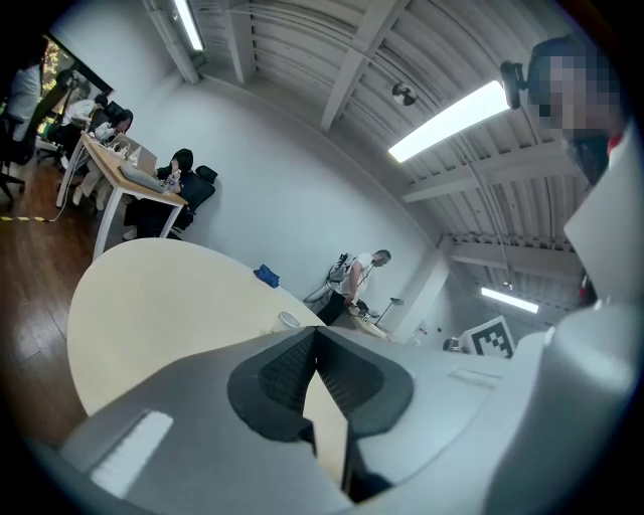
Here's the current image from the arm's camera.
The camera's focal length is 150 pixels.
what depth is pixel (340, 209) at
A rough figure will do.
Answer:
From the lens, pixel (340, 209) is about 2.0 metres away.
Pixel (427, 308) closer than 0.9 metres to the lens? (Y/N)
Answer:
N
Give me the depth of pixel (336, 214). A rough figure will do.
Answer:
In this image, the depth of pixel (336, 214) is roughly 2.0 metres.
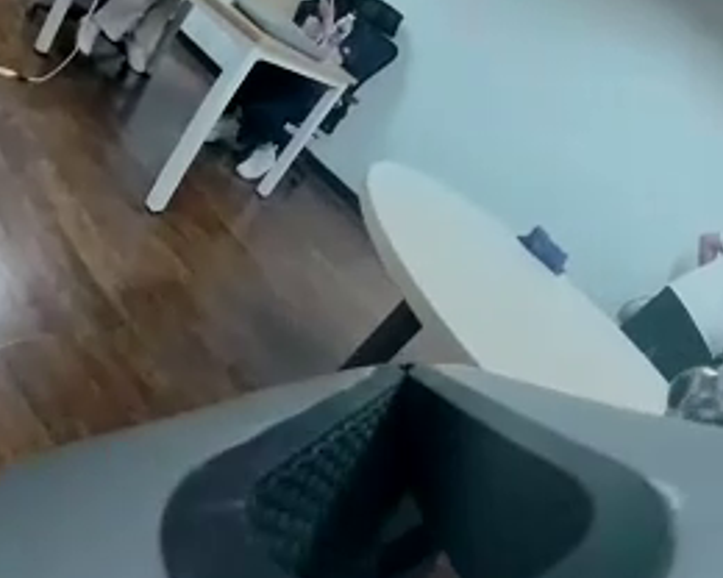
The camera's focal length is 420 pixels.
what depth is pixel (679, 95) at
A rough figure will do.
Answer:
From the lens, pixel (679, 95) is about 1.6 metres away.
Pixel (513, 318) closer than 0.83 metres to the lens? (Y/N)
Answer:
Y
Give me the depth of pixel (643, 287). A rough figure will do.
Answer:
In this image, the depth of pixel (643, 287) is roughly 2.0 metres.
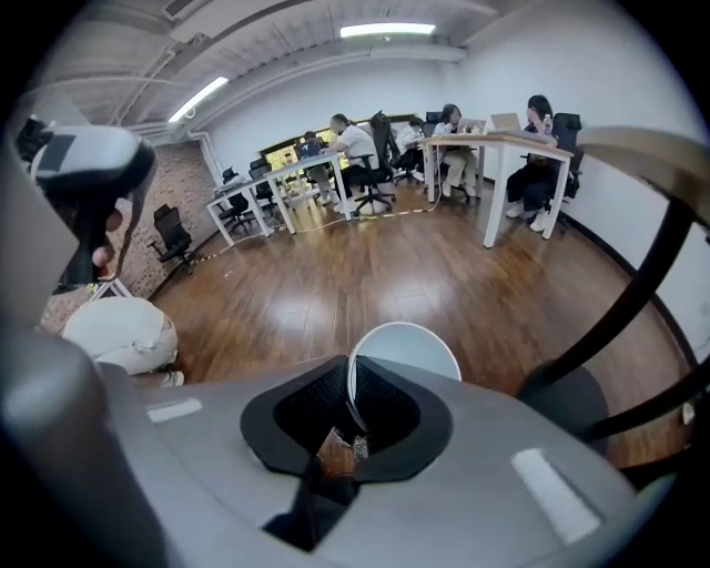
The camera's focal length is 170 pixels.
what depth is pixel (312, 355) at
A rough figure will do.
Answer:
From the lens, pixel (312, 355) is about 0.7 metres away.
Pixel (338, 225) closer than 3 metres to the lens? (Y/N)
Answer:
Y
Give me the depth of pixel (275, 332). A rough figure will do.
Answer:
In this image, the depth of pixel (275, 332) is roughly 0.8 metres.
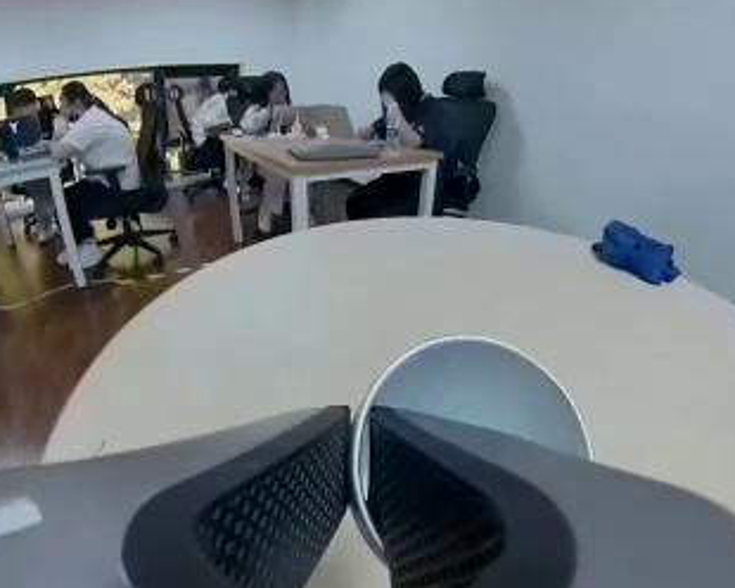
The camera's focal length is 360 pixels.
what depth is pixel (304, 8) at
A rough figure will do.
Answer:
From the lens, pixel (304, 8) is about 3.0 metres away.
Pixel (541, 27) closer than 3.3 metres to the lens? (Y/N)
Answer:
Y
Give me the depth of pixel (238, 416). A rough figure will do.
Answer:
In this image, the depth of pixel (238, 416) is roughly 0.3 metres.
